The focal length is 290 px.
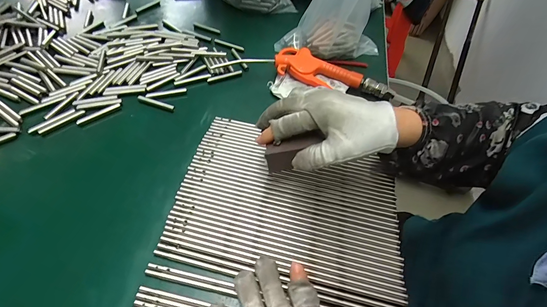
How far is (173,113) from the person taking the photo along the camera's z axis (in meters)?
0.414

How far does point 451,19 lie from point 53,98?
2.093 metres

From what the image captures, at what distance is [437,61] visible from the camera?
78.00 inches

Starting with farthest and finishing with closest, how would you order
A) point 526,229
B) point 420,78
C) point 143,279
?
point 420,78, point 143,279, point 526,229

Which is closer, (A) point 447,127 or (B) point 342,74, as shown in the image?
(A) point 447,127

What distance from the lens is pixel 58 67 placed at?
0.446 m

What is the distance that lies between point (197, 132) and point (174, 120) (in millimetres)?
43

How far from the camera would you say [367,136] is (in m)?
0.261

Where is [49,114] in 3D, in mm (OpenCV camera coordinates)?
(-303, -52, 389)

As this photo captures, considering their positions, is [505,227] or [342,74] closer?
[505,227]

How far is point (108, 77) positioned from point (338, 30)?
38.4cm

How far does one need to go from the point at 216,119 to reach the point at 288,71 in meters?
0.144

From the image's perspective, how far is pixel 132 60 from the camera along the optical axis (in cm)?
46.1

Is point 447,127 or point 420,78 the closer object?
point 447,127

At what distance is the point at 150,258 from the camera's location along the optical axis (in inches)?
11.43

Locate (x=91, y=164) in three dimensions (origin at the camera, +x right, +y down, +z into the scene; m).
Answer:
(-0.231, 0.014, 0.368)

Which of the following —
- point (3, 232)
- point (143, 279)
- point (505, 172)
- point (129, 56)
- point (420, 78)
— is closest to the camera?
point (505, 172)

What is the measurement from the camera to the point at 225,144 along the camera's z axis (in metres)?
0.379

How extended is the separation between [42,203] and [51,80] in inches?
8.12

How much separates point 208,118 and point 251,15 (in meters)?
0.311

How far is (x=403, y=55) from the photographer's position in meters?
1.950

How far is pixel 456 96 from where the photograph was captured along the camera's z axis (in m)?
1.752

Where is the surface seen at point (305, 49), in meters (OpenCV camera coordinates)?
(0.052, -0.171, 0.471)
